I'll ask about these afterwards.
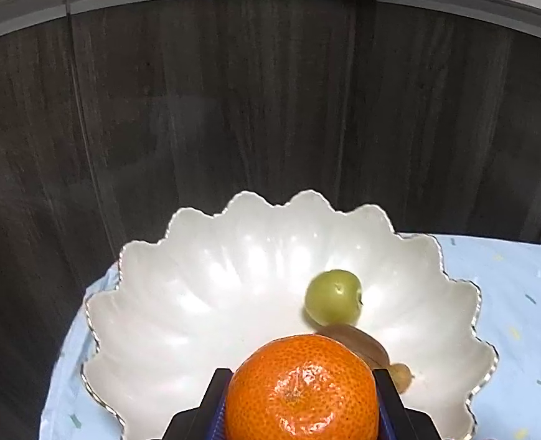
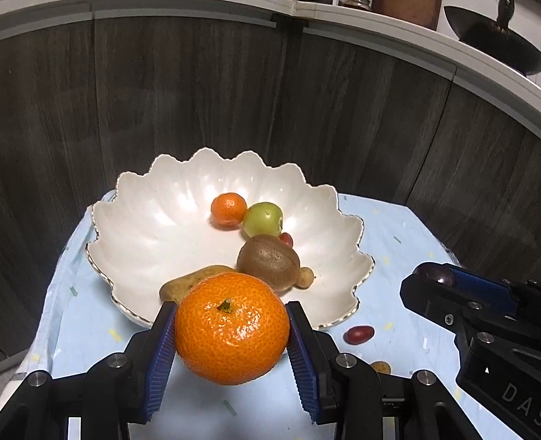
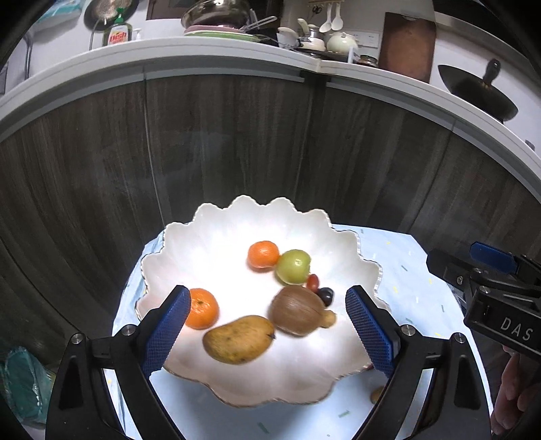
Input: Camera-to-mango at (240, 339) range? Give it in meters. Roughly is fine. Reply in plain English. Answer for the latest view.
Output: Roughly 0.18 m from the viewpoint.
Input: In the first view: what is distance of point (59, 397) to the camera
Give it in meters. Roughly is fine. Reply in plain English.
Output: The camera is 0.24 m from point (59, 397).
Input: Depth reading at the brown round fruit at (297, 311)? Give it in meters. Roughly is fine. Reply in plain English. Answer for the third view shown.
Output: The brown round fruit at (297, 311) sits about 0.20 m away.
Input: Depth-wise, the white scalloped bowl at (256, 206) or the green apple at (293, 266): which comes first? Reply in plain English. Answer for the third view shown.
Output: Pretty sure it's the green apple.
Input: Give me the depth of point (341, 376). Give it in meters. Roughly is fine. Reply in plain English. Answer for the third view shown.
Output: Its depth is about 0.14 m.
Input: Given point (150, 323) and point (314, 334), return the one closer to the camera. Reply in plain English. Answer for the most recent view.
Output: Going with point (150, 323).
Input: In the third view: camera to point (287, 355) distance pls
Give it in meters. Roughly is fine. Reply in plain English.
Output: Estimated at 0.20 m.
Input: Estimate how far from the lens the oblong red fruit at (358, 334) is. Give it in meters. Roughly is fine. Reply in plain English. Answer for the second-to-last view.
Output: Somewhere near 0.25 m.
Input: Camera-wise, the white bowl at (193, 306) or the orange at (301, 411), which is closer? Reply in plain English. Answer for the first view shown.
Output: the orange
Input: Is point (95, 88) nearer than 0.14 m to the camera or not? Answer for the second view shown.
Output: Nope
